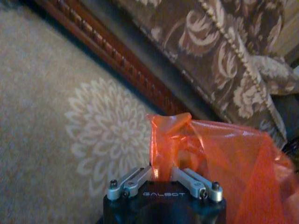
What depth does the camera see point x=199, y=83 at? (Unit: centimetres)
58.8 cm
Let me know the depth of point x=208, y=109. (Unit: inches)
31.3 in
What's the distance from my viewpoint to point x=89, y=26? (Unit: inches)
20.4 in
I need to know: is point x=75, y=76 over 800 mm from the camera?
nope
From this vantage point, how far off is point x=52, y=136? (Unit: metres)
0.404 m
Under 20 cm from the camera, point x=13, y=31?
nope
